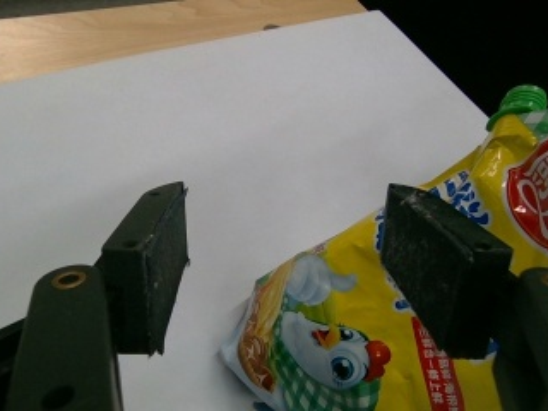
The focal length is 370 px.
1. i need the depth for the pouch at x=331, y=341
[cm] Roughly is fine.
17 cm.
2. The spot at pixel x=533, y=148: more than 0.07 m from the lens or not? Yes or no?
Yes.
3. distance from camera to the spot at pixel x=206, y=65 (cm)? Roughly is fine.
35 cm.
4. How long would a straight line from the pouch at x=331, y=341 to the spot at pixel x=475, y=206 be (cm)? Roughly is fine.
8 cm.
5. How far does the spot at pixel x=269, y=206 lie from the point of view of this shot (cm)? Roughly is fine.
30 cm.
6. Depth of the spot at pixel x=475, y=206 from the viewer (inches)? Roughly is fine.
6 in.
